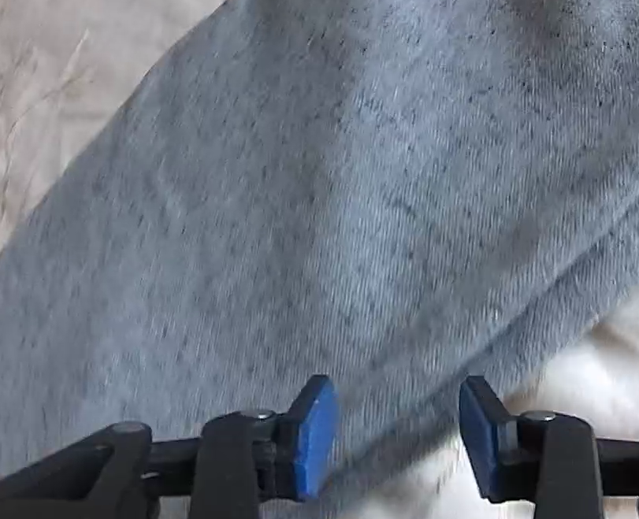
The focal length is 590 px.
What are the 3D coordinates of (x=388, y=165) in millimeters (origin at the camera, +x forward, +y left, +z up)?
(219, -26, 35)

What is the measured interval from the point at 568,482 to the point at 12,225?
34.1 cm

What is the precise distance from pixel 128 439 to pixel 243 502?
2.9 centimetres

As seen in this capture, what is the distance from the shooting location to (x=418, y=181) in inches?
8.46

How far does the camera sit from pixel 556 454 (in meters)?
0.08

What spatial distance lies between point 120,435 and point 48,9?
0.47 m

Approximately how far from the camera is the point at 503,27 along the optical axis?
22.2cm

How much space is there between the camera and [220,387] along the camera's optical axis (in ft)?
0.72

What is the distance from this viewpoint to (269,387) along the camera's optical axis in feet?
0.70

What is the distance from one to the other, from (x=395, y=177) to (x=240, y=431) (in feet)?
0.47

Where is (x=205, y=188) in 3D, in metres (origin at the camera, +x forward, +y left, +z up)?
(0.252, 0.050, 0.031)

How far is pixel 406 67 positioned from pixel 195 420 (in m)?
0.16

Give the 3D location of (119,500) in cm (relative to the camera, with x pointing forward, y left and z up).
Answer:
(7.2, 2.8, -3.2)

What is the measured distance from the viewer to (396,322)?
20.3 centimetres

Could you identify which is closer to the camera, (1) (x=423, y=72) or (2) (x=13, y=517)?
(2) (x=13, y=517)

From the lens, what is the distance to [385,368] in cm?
20.0

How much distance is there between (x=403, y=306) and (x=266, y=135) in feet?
0.31

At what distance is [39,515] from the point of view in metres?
0.06

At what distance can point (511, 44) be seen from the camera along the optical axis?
0.717ft
